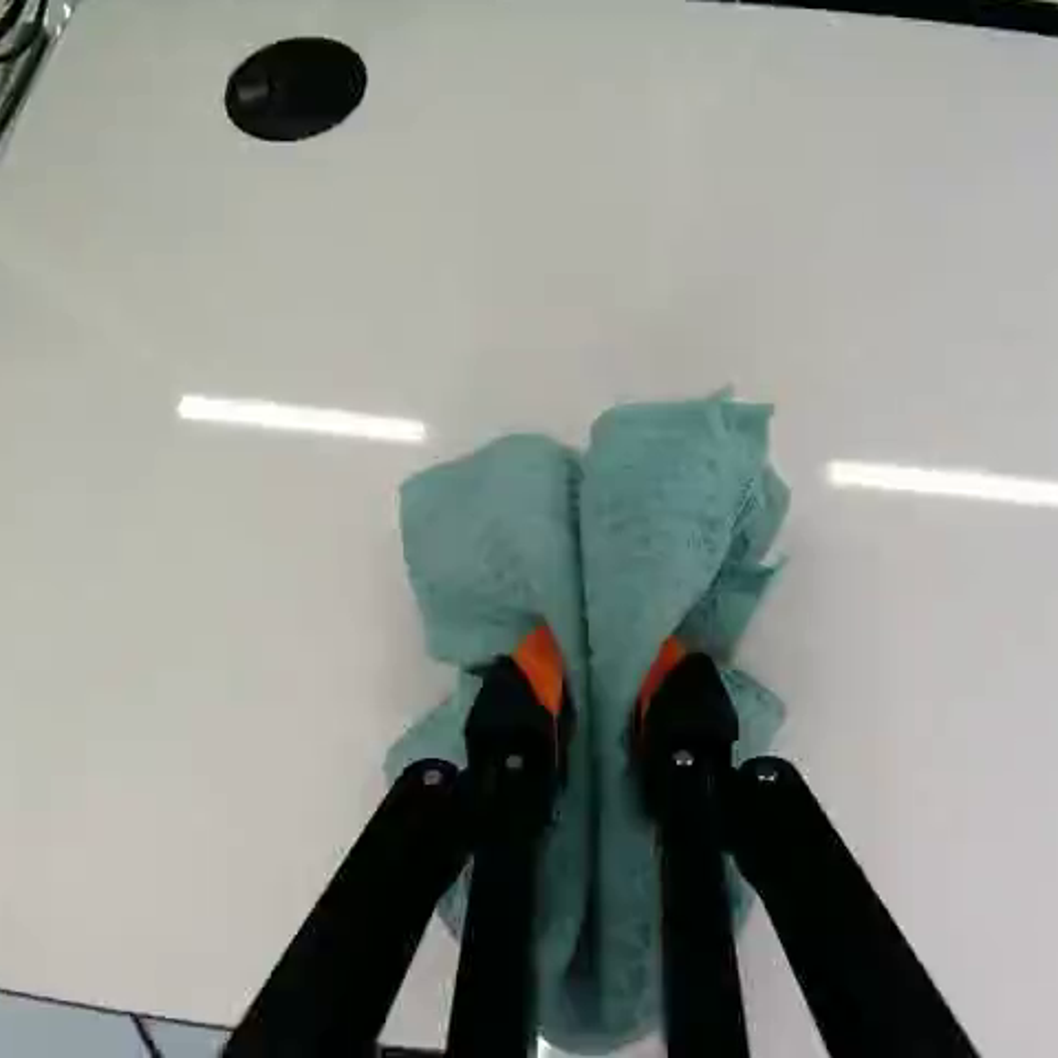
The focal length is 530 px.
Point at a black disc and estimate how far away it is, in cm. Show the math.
Location: (294, 91)
Endpoints: (225, 90), (364, 90)
Span in the image = 364 − 225 = 139 px
Physical span ≈ 8.7 cm
Depth = focal length × physical span ÷ span in the image = 530 × 8.7 ÷ 139 = 33.2 cm
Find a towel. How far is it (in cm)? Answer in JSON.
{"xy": [646, 516], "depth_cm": 15.6}
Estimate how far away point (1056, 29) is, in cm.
33.7
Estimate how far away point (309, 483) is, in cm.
25.8
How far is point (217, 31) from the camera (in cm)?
32.6
